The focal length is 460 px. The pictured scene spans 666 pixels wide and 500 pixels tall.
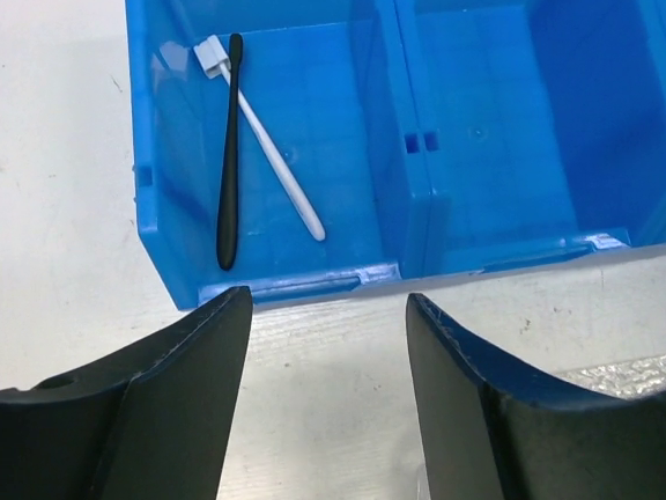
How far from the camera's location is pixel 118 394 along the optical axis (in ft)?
0.220

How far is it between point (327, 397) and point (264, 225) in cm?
13.4

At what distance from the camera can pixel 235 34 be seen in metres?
0.351

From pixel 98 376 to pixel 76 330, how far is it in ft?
0.967

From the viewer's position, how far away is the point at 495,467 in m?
0.063

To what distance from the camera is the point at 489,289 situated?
1.107 ft

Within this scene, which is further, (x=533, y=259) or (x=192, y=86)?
(x=192, y=86)

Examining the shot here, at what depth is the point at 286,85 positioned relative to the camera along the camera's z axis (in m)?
0.362

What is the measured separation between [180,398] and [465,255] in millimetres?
228

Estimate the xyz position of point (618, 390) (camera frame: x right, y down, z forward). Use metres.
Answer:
(0.207, 0.102, 0.323)

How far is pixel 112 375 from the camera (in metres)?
0.078

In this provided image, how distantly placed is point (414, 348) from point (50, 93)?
376 mm

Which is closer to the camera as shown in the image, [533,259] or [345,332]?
[533,259]

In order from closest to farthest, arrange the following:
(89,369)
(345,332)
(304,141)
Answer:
1. (89,369)
2. (345,332)
3. (304,141)

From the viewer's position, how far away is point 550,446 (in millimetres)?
49

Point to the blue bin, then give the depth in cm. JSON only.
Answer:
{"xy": [495, 104], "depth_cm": 36.1}

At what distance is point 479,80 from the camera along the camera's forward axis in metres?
0.365

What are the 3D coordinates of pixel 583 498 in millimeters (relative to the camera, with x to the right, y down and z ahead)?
(26, 26, 46)
